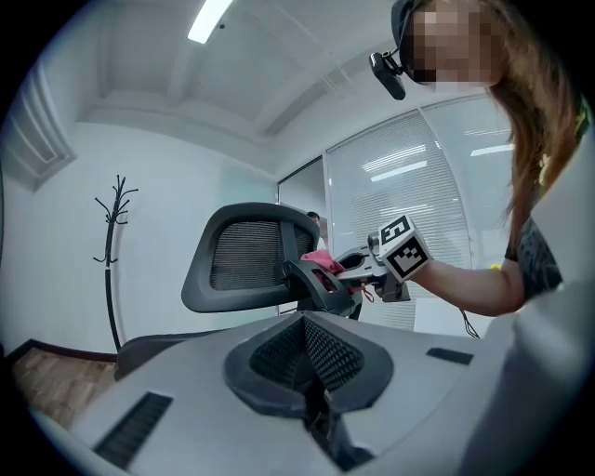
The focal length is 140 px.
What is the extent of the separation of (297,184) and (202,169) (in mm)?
1252

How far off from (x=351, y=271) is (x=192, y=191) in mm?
1781

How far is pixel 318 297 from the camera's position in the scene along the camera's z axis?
0.546ft

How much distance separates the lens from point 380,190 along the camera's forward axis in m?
1.074

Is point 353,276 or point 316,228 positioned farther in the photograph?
point 316,228

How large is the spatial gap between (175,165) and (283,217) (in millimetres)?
1830

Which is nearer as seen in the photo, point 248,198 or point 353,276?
point 353,276

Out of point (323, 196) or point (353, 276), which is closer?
point (353, 276)

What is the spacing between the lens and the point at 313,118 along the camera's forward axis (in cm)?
171.1

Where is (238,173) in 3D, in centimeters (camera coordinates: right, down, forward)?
(-81.9, -89.6, 172.4)

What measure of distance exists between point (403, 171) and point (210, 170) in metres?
2.054

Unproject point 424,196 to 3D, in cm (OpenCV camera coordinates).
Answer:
(95.3, -32.1, 82.7)

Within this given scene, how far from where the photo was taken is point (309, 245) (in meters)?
0.363

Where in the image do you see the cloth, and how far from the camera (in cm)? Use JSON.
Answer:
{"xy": [322, 260], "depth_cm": 25.9}

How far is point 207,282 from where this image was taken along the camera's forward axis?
0.612 feet

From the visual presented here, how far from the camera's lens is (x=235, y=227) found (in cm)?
23.4

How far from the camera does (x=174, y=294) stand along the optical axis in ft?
3.561

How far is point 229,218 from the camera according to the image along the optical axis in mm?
222
